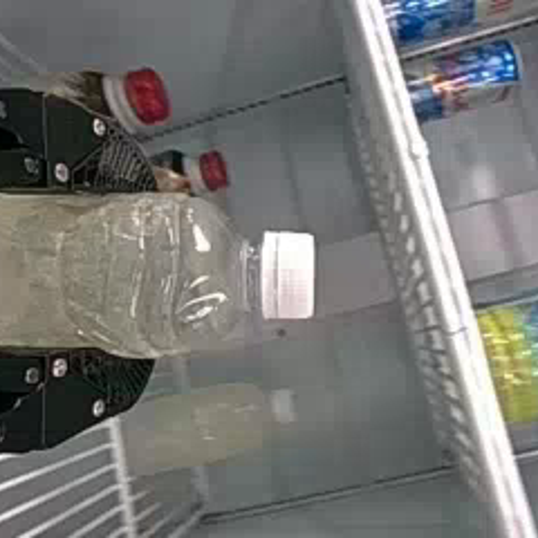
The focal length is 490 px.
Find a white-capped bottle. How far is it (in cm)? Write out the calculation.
Position in the image: (135, 274)
Edges: (110, 196), (110, 350)
Span in pixels = 350 - 196 = 154 px
Actual span ≈ 4.7 cm
Depth = focal length × actual span / span in pixels = 490 × 4.7 / 154 = 15.0 cm
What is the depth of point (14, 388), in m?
0.120
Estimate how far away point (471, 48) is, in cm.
43.0
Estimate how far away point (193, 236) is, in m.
0.150
